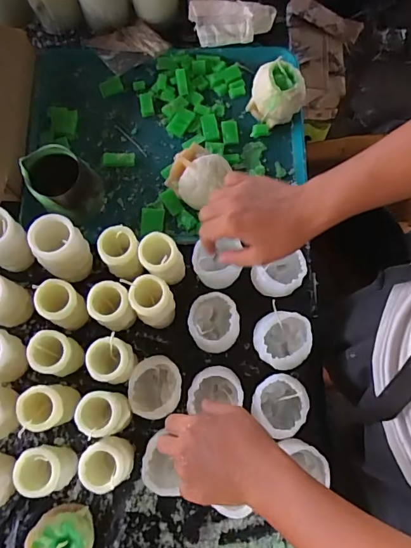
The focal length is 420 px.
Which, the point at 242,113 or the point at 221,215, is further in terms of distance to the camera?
the point at 242,113

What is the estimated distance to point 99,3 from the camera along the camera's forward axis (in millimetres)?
673

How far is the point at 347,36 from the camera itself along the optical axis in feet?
3.619

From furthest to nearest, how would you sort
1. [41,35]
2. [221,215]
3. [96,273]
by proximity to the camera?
[41,35] > [96,273] > [221,215]

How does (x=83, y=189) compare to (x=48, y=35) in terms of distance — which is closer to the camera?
(x=83, y=189)

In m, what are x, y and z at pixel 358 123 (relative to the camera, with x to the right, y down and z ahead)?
(0.510, -0.504, 1.415)

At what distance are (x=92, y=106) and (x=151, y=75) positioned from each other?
0.113 meters

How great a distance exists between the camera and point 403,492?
0.457 metres

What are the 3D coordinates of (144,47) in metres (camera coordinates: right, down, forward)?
(-0.099, -0.366, 0.685)

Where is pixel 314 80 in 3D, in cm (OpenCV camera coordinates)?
(26.9, -48.0, 104.8)

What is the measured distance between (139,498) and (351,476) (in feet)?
0.943

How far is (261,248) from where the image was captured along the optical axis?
469 mm

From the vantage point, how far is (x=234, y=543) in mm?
539

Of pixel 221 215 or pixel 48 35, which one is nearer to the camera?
pixel 221 215

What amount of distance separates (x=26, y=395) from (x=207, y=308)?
246 millimetres

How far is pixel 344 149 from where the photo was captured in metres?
1.233

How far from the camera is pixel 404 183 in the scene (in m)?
0.415

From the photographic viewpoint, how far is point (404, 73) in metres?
1.484

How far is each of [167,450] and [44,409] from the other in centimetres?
15.7

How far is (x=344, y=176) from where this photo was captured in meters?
0.431

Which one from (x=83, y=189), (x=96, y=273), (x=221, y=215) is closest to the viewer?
(x=221, y=215)

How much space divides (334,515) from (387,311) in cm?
21.8

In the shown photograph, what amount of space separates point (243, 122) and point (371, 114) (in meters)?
1.017
